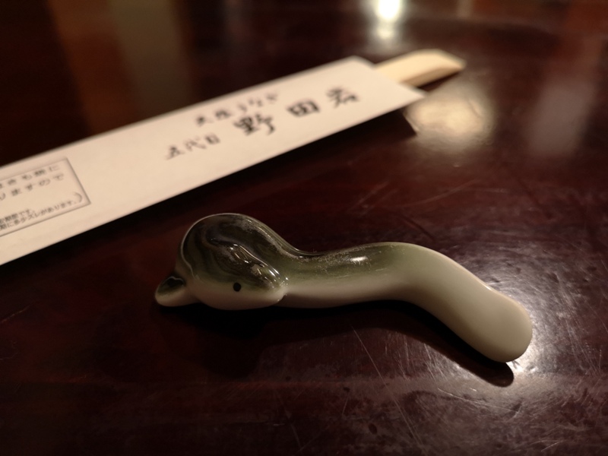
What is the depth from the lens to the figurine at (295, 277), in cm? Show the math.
Edges: (177, 255), (529, 316)
Real size across the line of sight ≈ 6.9 cm
Size in pixels = sqrt((529 - 177)^2 + (316 - 255)^2) = 357 px
Focal length ≈ 470 px
Distance from the camera = focal length * real size / size in pixels = 470 * 6.9 / 357 = 9.1 cm
